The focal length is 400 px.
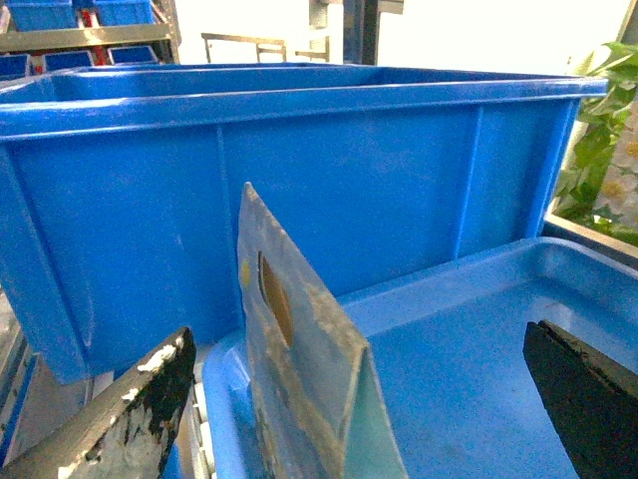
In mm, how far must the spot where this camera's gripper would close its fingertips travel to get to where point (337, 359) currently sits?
10

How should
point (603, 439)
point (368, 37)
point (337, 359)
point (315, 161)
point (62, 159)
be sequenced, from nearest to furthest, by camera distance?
point (603, 439) → point (337, 359) → point (62, 159) → point (315, 161) → point (368, 37)

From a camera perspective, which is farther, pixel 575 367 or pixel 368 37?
pixel 368 37

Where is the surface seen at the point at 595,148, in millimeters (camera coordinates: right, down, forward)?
(713, -272, 1073)

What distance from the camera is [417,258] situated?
1.186 feet

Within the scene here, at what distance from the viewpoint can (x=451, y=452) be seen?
23.9 centimetres

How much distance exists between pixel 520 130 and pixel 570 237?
0.147 metres

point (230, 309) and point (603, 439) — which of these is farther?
point (230, 309)

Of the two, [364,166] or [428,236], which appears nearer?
[364,166]

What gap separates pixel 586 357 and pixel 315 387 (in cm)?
7.4

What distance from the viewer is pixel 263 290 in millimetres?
175

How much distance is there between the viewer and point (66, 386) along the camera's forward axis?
10.38 inches

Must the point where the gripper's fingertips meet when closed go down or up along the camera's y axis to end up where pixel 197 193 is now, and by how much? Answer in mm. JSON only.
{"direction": "up", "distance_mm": 57}

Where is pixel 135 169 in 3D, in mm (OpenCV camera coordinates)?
(-109, -45, 225)

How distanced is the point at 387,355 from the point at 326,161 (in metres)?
0.152

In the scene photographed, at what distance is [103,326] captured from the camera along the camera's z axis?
0.260 meters

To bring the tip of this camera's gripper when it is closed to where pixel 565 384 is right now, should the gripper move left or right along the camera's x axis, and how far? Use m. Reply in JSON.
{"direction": "right", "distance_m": 0.044}

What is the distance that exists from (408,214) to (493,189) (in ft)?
0.312

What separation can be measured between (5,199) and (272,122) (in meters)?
0.147

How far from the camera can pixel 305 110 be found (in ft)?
0.803

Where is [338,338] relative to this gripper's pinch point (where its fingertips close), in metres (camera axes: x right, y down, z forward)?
(-0.006, 0.000, 0.003)

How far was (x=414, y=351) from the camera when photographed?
310 mm

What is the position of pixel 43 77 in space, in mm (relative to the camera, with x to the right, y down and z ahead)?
(-289, -174, 404)

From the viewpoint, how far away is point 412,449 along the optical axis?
0.241 metres

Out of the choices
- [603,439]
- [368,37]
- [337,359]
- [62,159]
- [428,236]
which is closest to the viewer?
[603,439]

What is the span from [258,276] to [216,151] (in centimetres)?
9.8

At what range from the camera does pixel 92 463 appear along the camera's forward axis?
2.49 inches
